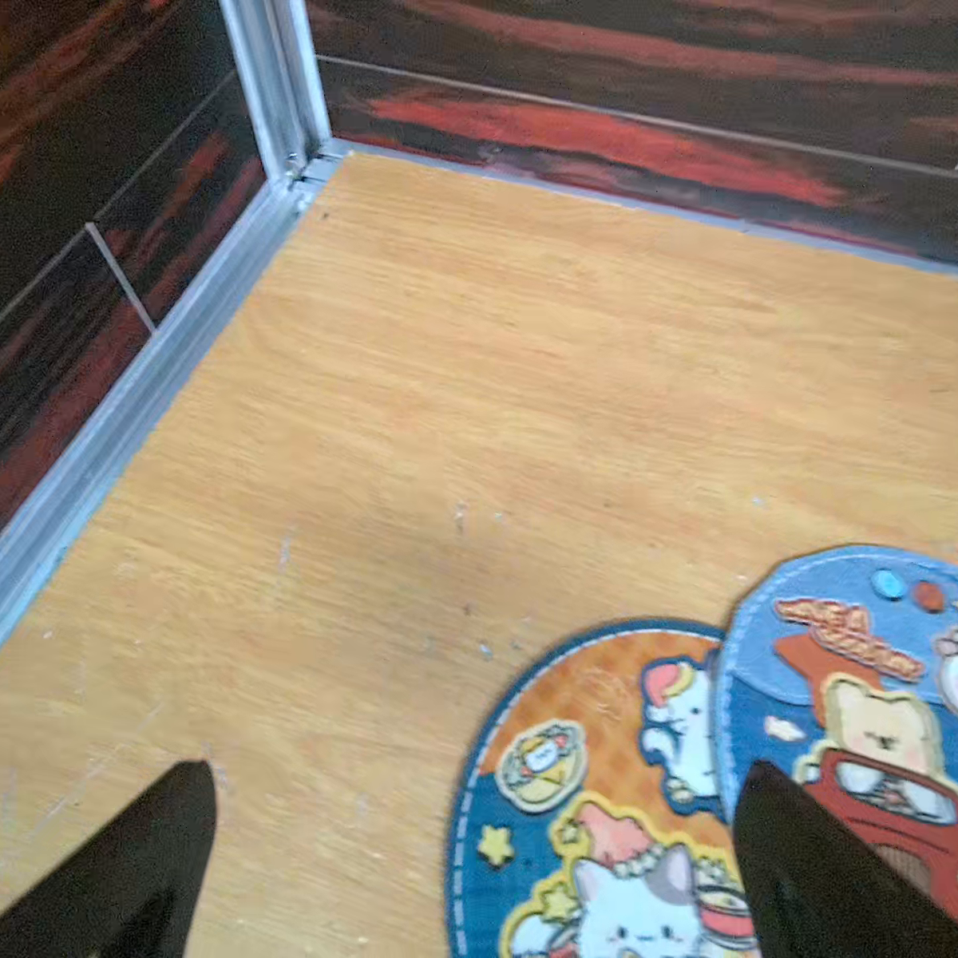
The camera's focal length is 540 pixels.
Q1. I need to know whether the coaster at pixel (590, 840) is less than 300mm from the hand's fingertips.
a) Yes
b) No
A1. a

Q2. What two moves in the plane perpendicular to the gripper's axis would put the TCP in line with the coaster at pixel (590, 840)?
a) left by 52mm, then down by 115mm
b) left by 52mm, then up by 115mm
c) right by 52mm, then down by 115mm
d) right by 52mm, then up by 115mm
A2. c

